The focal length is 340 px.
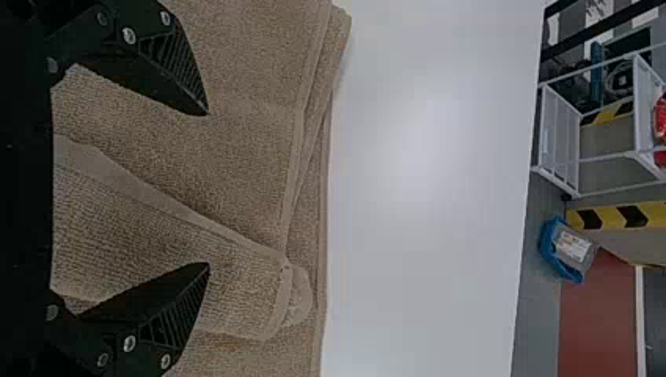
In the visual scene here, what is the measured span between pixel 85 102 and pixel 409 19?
0.312m

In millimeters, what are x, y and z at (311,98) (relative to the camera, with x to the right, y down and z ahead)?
(-21, -72, 275)

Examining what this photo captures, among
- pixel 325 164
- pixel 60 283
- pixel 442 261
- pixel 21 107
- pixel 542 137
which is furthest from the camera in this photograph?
pixel 542 137

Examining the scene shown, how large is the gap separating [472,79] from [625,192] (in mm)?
1879

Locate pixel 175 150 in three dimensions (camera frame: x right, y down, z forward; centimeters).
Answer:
(-10.6, -2.4, 22.0)

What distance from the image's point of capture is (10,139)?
89mm

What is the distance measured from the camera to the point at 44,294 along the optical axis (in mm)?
93

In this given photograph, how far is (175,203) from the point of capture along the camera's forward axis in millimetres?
197

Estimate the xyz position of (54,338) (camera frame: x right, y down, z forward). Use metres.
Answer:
(-0.080, 0.043, 0.096)

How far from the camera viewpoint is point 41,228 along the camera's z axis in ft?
0.305

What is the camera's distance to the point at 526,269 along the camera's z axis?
169.9 cm

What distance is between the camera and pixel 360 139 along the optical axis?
1.018ft

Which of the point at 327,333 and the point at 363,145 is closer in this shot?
the point at 327,333

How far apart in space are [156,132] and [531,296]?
6.270 ft

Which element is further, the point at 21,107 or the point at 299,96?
the point at 299,96

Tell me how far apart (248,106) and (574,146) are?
2257 mm

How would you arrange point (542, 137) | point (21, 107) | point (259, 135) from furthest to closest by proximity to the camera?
point (542, 137), point (259, 135), point (21, 107)

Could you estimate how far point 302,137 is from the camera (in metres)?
0.266

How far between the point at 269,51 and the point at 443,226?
0.757ft

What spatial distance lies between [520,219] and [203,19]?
39.0cm

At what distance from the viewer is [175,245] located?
18.9 cm

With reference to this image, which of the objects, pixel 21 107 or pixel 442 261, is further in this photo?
pixel 442 261

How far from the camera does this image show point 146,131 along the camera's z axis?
0.214 meters
